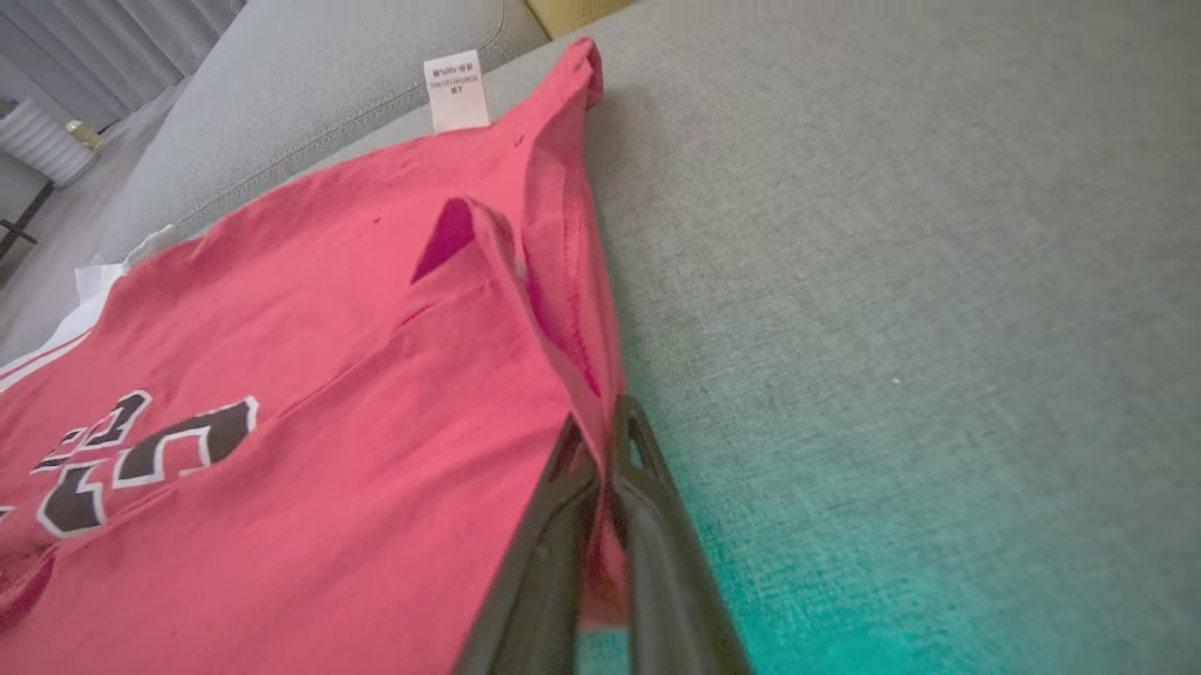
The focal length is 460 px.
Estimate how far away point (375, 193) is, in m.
0.209
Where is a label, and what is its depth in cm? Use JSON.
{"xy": [452, 71], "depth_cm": 20.8}
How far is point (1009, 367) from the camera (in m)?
0.103
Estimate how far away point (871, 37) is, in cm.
17.6
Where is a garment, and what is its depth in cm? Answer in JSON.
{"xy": [348, 357], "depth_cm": 14.5}
